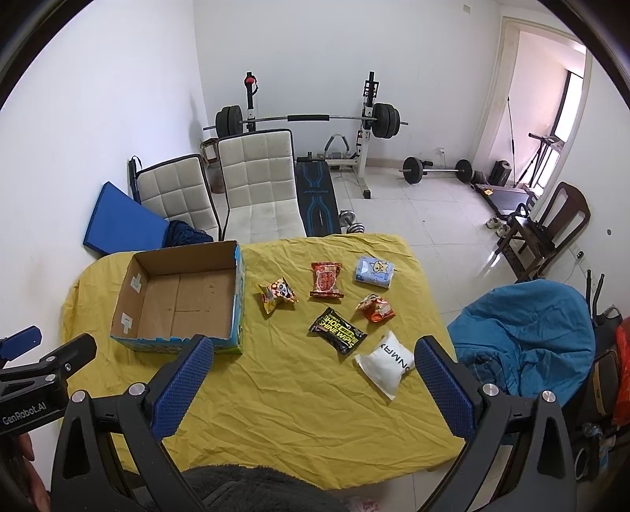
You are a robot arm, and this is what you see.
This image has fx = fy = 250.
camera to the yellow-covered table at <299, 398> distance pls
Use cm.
41.2
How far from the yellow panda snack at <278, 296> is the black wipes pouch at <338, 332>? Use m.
0.150
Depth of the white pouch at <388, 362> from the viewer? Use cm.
40.8
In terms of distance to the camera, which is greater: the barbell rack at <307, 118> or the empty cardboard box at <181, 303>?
barbell rack
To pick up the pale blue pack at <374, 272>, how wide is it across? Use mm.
91
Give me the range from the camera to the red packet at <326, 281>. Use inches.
22.3
